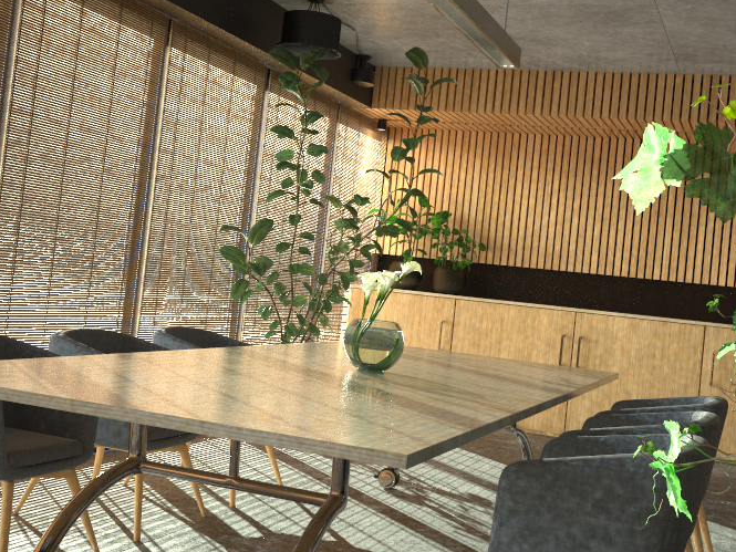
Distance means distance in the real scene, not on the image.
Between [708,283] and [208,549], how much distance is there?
6672mm

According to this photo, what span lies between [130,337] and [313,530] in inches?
105

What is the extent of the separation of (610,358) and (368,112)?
349 cm

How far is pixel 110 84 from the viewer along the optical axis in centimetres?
649

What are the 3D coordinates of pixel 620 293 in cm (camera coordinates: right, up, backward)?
(264, -19, -1015)

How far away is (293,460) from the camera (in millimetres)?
7159

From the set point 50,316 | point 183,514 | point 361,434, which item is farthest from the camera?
point 50,316

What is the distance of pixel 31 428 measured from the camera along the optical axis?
15.3 ft

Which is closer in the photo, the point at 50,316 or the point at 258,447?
the point at 50,316

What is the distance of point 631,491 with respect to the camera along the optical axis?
3074 millimetres

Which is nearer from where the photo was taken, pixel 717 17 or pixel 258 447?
pixel 717 17

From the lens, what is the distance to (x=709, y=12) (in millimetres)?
6816

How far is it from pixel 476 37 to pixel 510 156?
4705 mm

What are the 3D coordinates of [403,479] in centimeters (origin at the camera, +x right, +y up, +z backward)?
(25, -141, -685)

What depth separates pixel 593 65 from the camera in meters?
8.79

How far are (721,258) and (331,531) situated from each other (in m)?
5.86

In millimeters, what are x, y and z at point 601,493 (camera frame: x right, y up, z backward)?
(740, -691, -3101)

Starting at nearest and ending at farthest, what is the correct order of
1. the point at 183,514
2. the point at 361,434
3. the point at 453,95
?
the point at 361,434, the point at 183,514, the point at 453,95

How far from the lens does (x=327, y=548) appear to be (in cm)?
499

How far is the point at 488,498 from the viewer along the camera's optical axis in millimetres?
6500

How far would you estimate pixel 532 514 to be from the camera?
317cm

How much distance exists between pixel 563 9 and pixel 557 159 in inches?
128

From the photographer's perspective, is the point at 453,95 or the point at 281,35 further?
the point at 453,95
